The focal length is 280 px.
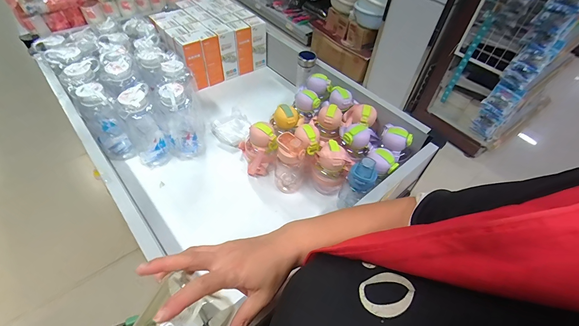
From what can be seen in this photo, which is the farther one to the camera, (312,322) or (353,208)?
(312,322)

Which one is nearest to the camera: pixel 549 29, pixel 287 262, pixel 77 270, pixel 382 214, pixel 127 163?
pixel 287 262

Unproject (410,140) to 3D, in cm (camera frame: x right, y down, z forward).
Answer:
(36.1, -6.6, 84.7)

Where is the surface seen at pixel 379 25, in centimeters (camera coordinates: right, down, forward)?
(78.8, -119.7, 248.1)

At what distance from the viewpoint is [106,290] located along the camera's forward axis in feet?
4.448

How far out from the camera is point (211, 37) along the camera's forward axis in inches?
42.34

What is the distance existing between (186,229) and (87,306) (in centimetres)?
96.6

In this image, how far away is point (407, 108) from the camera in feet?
8.419

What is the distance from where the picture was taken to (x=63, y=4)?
1.125 meters

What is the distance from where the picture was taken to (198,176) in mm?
902

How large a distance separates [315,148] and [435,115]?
1.878 metres

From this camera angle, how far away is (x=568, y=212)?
0.563 feet

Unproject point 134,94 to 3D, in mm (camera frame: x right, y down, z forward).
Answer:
(-416, -183, 766)

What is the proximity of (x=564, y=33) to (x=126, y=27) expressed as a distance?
2254 mm

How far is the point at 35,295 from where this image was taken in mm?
1266

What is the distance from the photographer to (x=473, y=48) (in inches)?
77.65

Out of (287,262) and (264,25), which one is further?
(264,25)

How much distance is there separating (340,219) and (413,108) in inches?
98.94

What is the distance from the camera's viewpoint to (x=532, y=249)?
0.169 metres

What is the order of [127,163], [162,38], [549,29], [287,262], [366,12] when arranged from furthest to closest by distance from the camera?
1. [366,12]
2. [549,29]
3. [162,38]
4. [127,163]
5. [287,262]

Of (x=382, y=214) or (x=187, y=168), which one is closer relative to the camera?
(x=382, y=214)

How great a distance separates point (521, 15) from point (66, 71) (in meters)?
2.352

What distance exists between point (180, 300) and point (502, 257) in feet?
0.818
